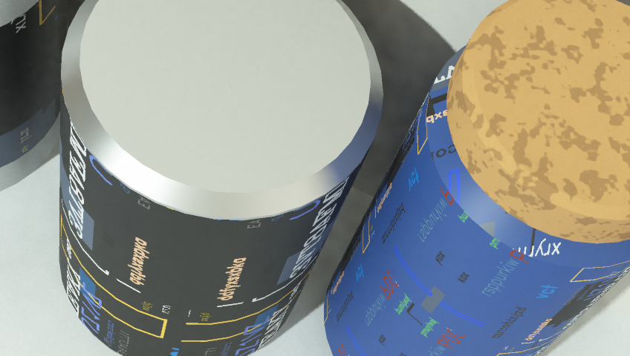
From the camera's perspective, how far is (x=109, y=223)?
0.266 m

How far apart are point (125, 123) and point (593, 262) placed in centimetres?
10.4

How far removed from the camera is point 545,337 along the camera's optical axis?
0.934 feet

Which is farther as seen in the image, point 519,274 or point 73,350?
point 73,350

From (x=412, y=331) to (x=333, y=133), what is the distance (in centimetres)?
6.5

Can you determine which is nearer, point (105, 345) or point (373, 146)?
point (105, 345)

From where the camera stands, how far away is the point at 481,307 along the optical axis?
0.876 feet

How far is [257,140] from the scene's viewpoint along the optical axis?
0.251 meters

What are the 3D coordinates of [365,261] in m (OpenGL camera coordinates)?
(0.013, -0.022, -0.302)

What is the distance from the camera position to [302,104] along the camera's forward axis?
0.847 feet

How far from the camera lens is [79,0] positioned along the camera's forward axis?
1.162 feet

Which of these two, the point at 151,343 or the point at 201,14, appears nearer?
the point at 201,14

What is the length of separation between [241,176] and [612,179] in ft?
0.253

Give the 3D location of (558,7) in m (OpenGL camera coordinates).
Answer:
(0.053, 0.037, -0.249)

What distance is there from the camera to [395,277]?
0.284 metres

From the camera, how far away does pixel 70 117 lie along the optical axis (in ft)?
0.822

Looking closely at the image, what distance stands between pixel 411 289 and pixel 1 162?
0.134 meters
